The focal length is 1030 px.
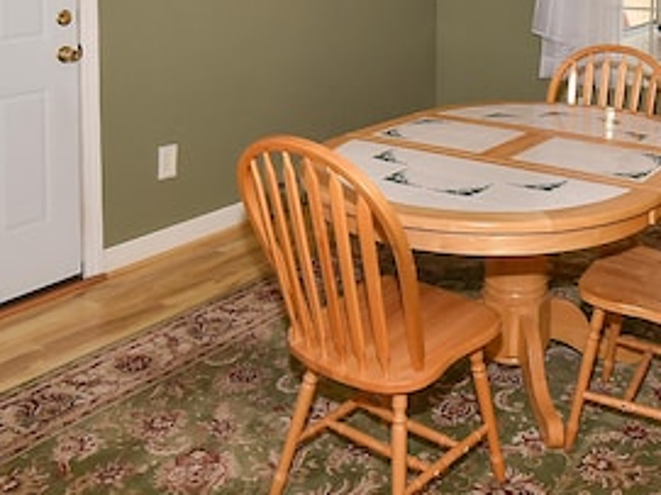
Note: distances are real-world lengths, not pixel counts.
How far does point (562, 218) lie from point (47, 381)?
69.0 inches

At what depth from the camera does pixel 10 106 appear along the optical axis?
385 cm

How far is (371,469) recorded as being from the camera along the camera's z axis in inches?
106

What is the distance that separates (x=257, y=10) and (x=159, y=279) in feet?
4.45

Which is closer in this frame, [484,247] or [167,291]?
[484,247]

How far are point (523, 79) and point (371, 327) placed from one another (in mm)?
3709

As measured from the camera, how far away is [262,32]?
4.81 meters

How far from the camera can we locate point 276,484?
2.57 m

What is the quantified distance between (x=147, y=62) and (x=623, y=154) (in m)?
2.19

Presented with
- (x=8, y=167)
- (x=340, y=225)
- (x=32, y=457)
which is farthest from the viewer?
(x=8, y=167)

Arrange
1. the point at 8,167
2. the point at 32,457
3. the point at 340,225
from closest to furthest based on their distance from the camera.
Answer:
the point at 340,225 < the point at 32,457 < the point at 8,167

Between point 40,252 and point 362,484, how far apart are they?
6.33 ft

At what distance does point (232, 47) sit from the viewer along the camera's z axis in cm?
468

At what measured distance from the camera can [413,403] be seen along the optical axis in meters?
3.00

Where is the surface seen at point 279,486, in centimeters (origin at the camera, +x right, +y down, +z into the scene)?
(-12, 57, 257)

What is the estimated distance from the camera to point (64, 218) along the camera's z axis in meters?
4.14

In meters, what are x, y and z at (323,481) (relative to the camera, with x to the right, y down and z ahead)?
(-0.01, 0.58, 2.64)

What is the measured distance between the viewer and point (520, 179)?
2656 millimetres

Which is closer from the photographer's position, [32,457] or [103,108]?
[32,457]

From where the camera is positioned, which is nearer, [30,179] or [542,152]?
[542,152]

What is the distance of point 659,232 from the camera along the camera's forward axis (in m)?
4.56

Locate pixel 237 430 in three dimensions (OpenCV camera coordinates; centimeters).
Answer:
(-25, 50, 295)

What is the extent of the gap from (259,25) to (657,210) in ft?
8.98
